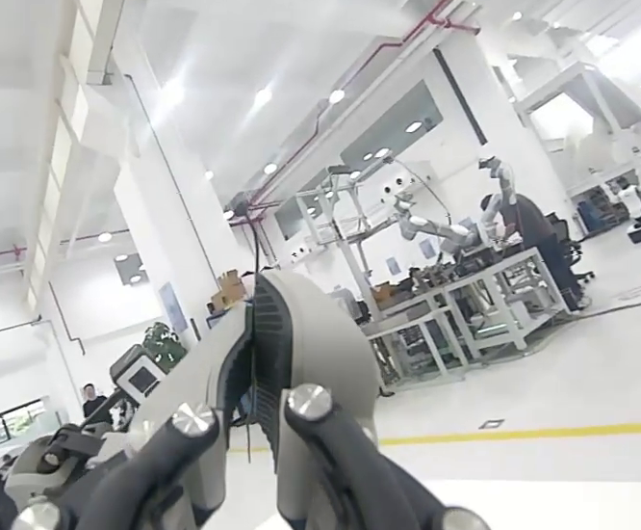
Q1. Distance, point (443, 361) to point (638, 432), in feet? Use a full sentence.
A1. A string stretched from point (443, 361) to point (638, 432) would measure 6.5 ft.

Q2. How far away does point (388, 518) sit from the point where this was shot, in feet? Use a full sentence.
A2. The distance from the camera to point (388, 518) comes out to 0.2 ft.

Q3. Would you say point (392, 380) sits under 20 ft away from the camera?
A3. yes

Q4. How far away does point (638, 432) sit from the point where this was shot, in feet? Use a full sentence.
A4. From the viewpoint of this photo, point (638, 432) is 6.7 ft away.

